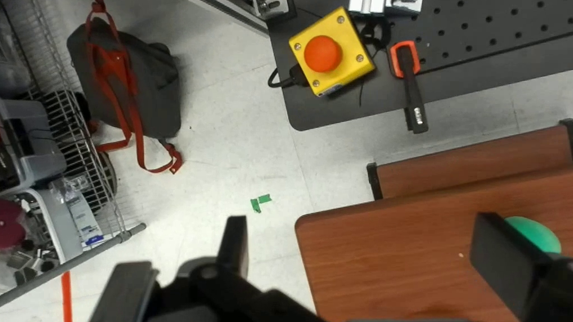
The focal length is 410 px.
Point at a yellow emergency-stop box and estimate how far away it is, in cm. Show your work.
Pixel: (332, 52)
Endpoints: (314, 23), (346, 84)
Size in the image = sqrt((346 - 314)**2 + (84 - 23)**2) = 69 px
Physical size ~ 8.0 cm
Depth = focal length * physical size / size in the image = 410 * 8.0 / 69 = 47.5 cm
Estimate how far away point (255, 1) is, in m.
0.53
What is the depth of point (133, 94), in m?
1.22
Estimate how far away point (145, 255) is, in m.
1.57
